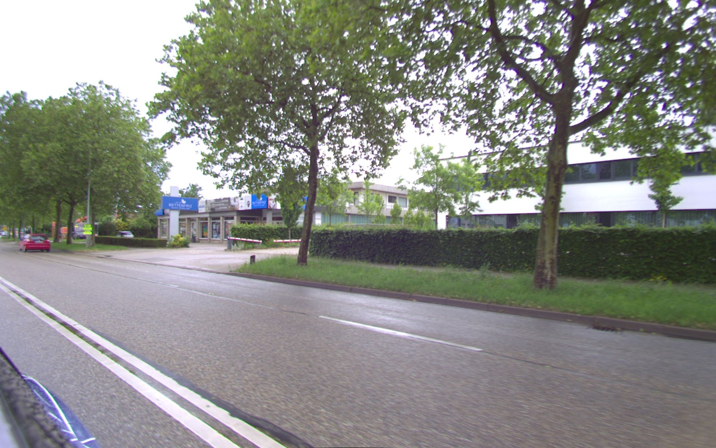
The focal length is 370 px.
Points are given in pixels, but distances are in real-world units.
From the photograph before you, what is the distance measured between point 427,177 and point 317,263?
299 inches

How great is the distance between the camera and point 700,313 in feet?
21.3

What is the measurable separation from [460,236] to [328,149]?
325 inches

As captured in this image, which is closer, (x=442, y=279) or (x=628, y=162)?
(x=442, y=279)

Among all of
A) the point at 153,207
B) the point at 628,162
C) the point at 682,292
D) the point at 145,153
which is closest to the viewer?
the point at 682,292

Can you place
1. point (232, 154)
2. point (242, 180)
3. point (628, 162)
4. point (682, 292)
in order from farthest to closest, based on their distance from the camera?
point (628, 162)
point (242, 180)
point (232, 154)
point (682, 292)

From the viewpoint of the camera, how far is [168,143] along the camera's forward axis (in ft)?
38.0

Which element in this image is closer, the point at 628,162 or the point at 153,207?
the point at 628,162

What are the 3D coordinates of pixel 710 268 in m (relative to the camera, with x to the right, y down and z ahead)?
(10.03, 1.26, 10.43)

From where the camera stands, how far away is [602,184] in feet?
81.7

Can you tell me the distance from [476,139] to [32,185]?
36.4m

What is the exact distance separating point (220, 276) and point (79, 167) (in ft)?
85.4

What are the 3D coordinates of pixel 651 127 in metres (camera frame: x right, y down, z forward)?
(9.76, -3.02, 12.14)

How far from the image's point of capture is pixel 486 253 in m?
14.5

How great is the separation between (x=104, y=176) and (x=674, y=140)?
122 feet

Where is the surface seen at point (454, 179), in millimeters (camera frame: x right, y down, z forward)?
(5585, -2340, 20465)

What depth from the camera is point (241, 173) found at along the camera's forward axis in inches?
684

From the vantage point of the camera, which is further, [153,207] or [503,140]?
[153,207]

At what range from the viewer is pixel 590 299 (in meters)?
8.10

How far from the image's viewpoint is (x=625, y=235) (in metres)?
11.7

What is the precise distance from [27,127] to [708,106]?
4334cm

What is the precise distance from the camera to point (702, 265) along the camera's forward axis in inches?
421

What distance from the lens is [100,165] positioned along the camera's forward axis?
106ft
